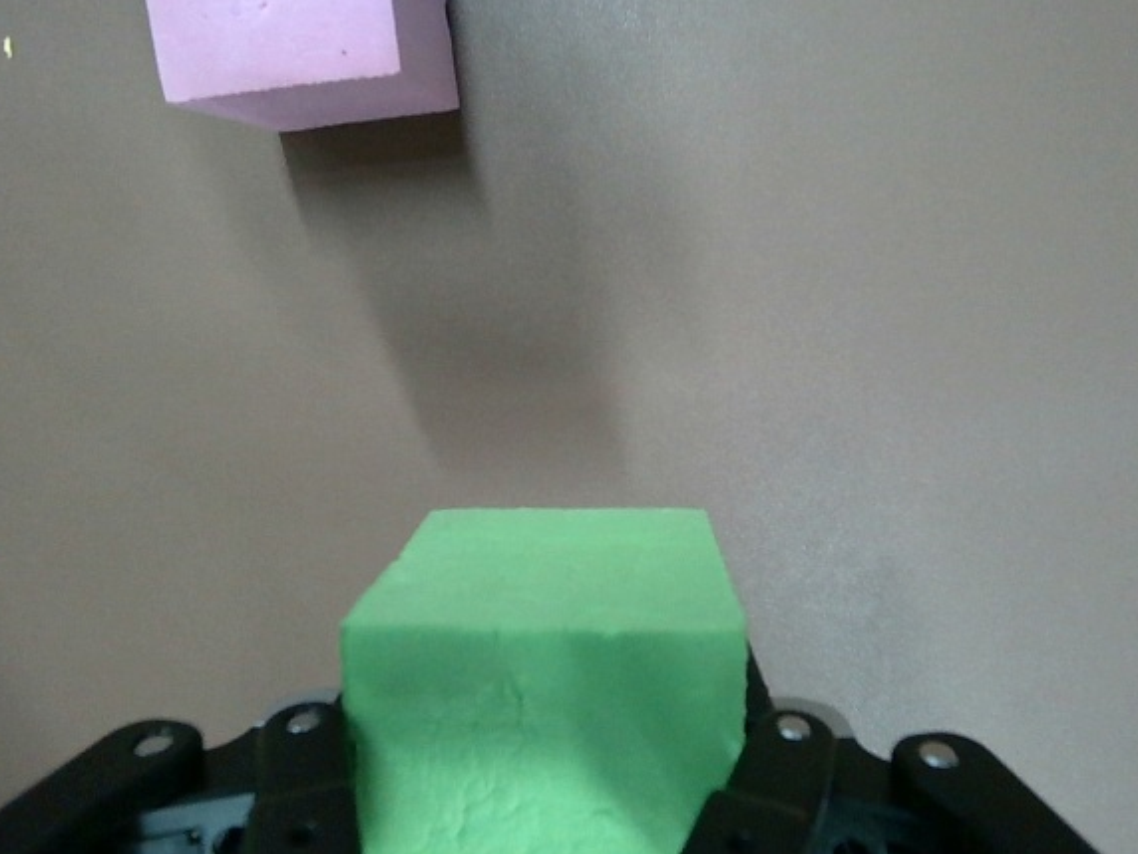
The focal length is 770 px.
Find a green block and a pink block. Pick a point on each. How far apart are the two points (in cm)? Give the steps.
Green block: pixel (542, 665), depth ≈ 10.7 cm
Pink block: pixel (299, 10), depth ≈ 18.3 cm
Offset in the image plane ≈ 14.4 cm
Depth offset = 18.3 − 10.7 = 7.6 cm
Straight-line distance = √(offset in the image plane² + depth offset²) = √(14.4² + 7.6²) = 16.3 cm
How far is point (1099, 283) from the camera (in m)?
0.240
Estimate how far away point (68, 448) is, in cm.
26.8
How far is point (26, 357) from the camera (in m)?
0.263
